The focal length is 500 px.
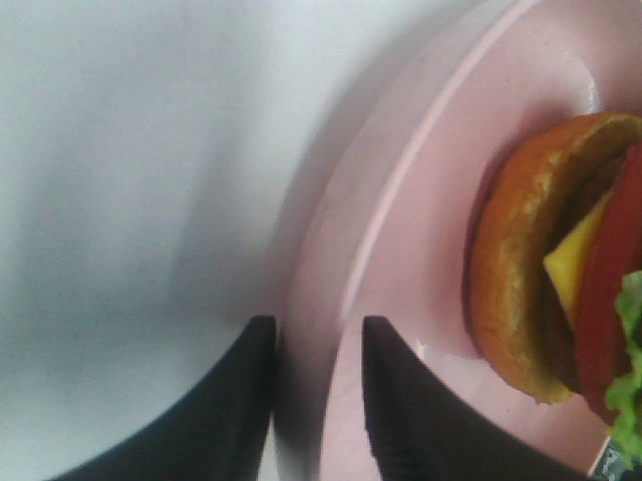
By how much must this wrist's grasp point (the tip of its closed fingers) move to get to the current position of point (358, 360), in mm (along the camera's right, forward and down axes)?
(11, 25, 9)

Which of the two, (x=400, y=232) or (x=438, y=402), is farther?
(x=400, y=232)

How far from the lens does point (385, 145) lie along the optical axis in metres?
0.103

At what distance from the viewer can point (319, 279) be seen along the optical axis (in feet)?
0.334

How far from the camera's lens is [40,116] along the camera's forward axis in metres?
0.093

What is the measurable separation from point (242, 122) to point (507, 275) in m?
0.092

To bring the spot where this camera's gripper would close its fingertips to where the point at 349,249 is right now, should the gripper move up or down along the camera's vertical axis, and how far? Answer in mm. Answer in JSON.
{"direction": "up", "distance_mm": 26}

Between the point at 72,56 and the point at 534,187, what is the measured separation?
0.410 ft

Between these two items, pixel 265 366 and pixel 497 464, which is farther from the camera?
pixel 265 366

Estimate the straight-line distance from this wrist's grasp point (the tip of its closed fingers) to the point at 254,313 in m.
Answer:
0.022

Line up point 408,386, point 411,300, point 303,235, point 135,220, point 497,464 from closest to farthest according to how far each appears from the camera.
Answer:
point 497,464 → point 408,386 → point 135,220 → point 303,235 → point 411,300

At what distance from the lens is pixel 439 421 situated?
0.075 metres

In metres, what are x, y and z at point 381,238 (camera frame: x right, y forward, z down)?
(0.017, 0.141, 0.005)

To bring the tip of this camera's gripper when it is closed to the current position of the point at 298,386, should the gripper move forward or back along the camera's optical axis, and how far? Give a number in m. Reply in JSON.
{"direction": "back", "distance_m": 0.019}

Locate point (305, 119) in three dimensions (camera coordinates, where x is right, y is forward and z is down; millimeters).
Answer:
(-4, 128, -26)

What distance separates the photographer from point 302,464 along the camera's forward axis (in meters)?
0.100

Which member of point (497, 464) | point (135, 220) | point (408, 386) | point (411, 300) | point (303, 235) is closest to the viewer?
point (497, 464)

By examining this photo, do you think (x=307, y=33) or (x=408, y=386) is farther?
(x=307, y=33)

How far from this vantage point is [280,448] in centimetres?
10.8

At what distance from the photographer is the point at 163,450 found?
0.065m

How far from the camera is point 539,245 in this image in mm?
151

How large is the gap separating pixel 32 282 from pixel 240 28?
6.8 cm

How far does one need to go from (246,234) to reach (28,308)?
0.048m

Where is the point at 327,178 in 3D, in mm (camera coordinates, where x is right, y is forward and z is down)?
(2, 137, -12)

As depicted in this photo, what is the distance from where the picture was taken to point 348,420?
0.150 metres
